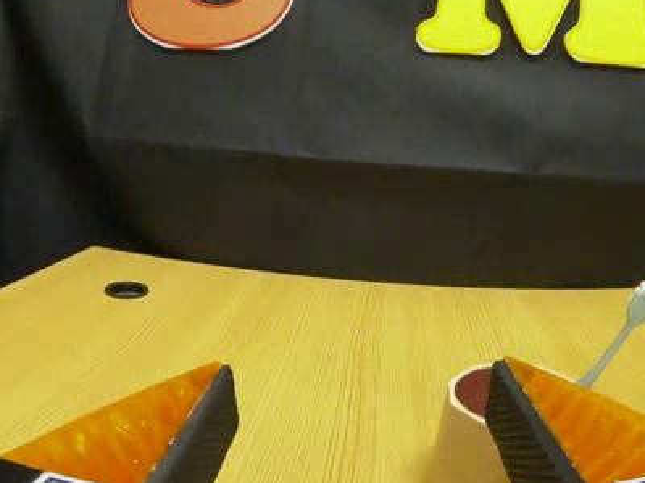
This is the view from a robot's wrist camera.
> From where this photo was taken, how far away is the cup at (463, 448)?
0.238m
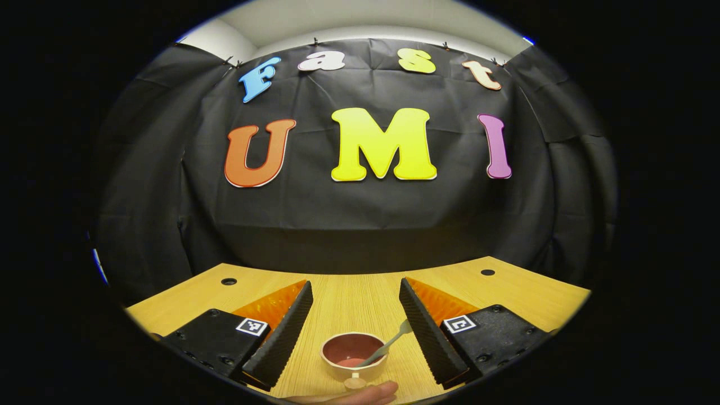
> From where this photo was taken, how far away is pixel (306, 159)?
0.533m
